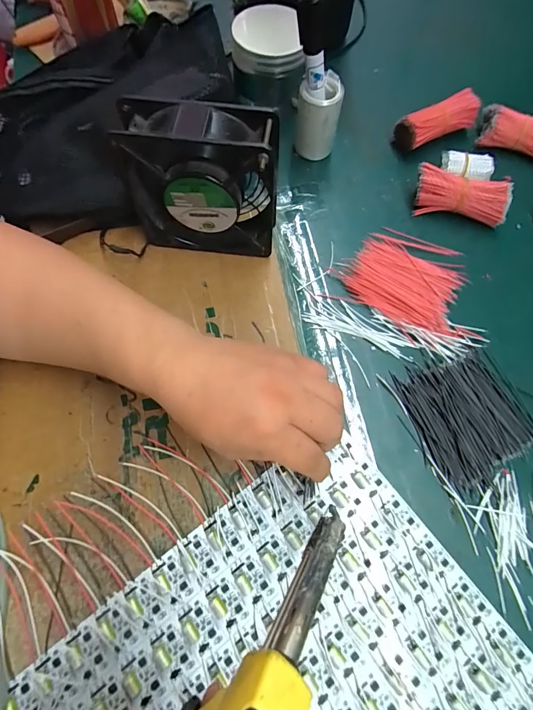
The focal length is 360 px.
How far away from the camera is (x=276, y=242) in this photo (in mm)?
355

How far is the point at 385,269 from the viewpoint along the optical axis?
33.9 cm

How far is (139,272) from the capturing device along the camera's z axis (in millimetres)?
343

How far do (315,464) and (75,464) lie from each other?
191mm

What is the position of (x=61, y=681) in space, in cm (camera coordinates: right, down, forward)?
(-13.4, 21.4, 23.5)

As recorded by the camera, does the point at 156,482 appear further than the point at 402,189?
No

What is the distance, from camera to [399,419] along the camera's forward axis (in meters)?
0.299

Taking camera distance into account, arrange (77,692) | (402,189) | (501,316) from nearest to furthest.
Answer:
(77,692) < (501,316) < (402,189)

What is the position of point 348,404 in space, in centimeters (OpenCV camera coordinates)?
(7.0, 4.3, 30.5)

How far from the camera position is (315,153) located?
0.389 m

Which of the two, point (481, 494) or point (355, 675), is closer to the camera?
point (355, 675)

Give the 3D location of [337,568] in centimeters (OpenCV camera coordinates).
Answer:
(5.1, 15.5, 26.0)

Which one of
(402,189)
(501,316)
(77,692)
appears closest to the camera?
(77,692)

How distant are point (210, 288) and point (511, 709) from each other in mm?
378

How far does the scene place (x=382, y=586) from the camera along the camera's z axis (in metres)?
0.256

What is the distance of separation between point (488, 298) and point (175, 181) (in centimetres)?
29.3

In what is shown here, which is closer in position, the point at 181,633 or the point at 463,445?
the point at 181,633

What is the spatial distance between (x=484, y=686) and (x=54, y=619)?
11.53 inches

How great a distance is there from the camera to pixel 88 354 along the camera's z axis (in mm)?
250

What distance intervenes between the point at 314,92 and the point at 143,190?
0.613ft

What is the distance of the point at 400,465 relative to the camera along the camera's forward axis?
0.945 ft

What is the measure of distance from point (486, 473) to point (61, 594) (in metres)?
0.327

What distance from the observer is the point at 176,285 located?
0.341 m
